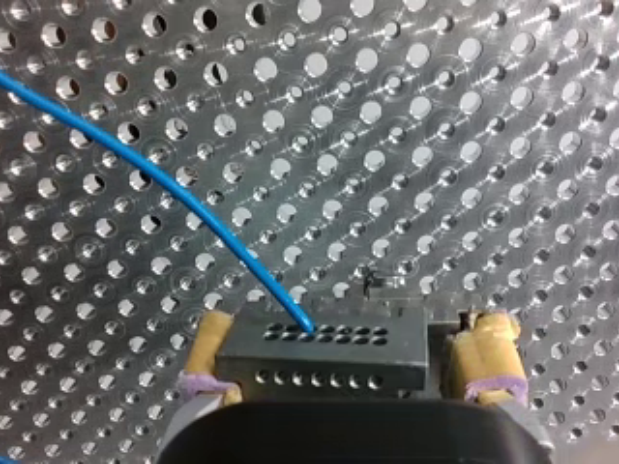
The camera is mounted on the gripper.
Q: What is the direct line distance between the spot at x=115, y=314 and the black connector at x=324, y=352? Tell me briefly.
A: Just about 16.1cm.
Q: What is the direct line distance between the spot at x=132, y=366 and the spot at x=523, y=159? Tell me briefly.
A: Just about 20.6cm.
Q: What is the direct line distance between the spot at x=525, y=217 and the spot at x=529, y=252? Tell me briefly.
A: Just about 1.7cm.
Q: What is the direct line distance between the spot at x=463, y=184 and the spot at x=519, y=316? Tell me briefly.
A: Just about 7.2cm.
Q: Note to self: check how much farther the spot at x=529, y=252 is from the camera than the black connector at x=324, y=352. Tell me briefly.
A: Estimated 10.4cm.
Q: Which is closest to the camera between the spot at x=525, y=217 and the spot at x=132, y=366? Tell me briefly.
A: The spot at x=525, y=217, I think.
Q: What is the distance between the camera and the spot at x=463, y=184? Answer in a sentence.
A: I'd estimate 24.4cm.
